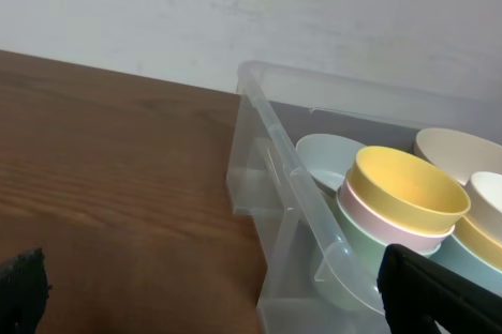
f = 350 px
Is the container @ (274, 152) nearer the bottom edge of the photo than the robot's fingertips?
nope
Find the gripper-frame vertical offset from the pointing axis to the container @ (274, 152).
down by 4.1 centimeters
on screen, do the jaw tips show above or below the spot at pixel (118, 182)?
below
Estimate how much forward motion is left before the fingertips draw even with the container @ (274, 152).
about 14.4 centimeters
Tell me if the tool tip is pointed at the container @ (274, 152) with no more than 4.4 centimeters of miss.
nope
